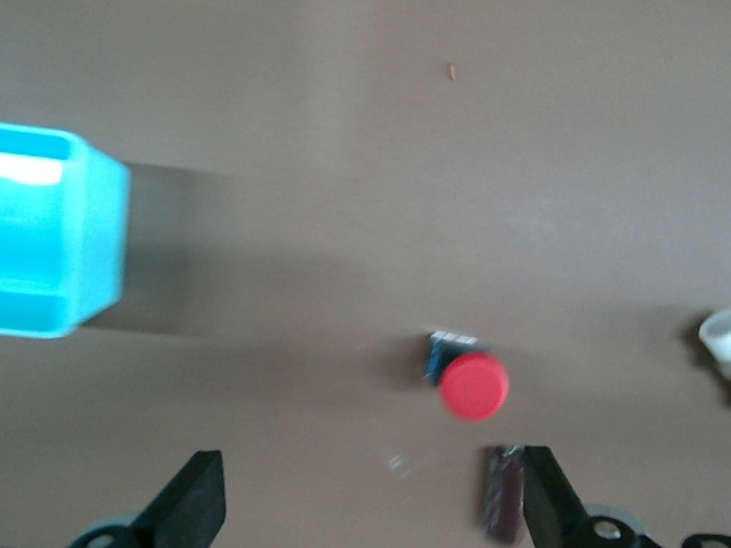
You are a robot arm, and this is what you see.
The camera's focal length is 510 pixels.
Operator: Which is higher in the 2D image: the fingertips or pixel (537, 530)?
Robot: the fingertips
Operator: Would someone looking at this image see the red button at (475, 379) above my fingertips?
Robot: yes
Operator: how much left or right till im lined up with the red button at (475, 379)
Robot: 5.0 cm right
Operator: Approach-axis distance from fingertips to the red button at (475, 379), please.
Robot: approx. 13.8 cm
